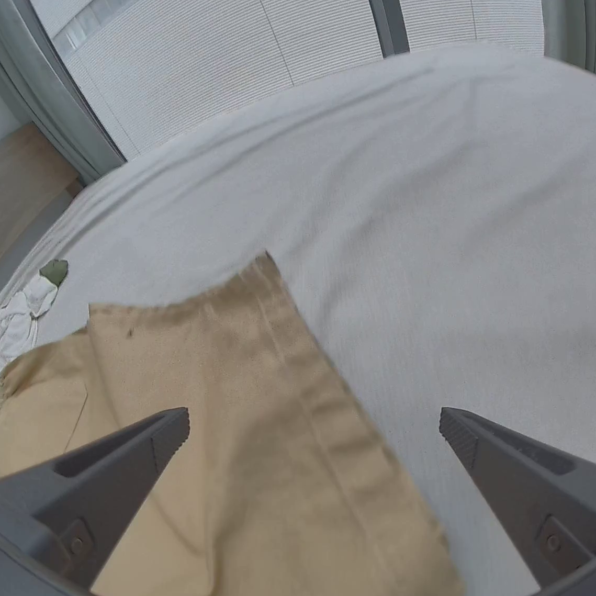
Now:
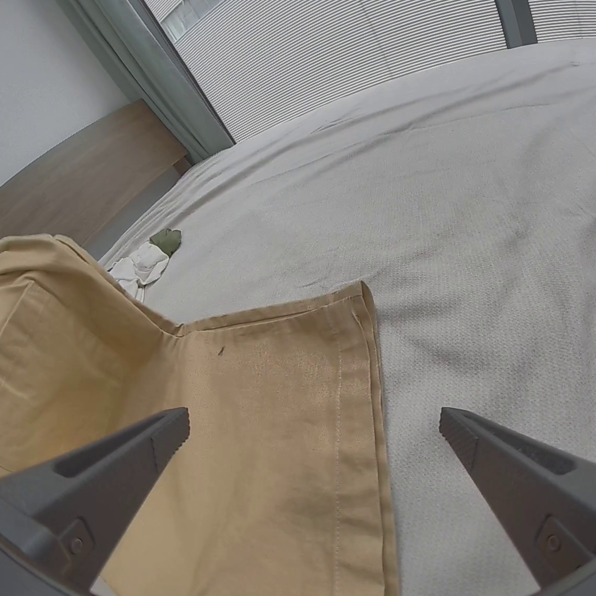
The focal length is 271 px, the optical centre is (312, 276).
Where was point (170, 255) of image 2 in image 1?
[58, 285]
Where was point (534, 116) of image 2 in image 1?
[366, 127]
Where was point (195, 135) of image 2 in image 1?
[86, 156]
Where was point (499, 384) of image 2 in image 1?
[263, 359]
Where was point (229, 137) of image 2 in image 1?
[120, 156]
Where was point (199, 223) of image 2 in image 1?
[84, 250]
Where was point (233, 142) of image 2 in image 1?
[124, 160]
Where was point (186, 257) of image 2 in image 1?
[73, 284]
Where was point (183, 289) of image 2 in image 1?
[69, 315]
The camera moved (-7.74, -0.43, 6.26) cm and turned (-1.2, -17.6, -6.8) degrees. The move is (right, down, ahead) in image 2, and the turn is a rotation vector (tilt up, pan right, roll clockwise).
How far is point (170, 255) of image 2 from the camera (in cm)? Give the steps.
Same point in image 1: (58, 285)
Lens distortion: too large to triangulate
Estimated depth ≈ 49.9 cm
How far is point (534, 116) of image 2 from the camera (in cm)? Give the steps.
Same point in image 1: (366, 127)
Lens distortion: too large to triangulate
Estimated depth ≈ 26.1 cm
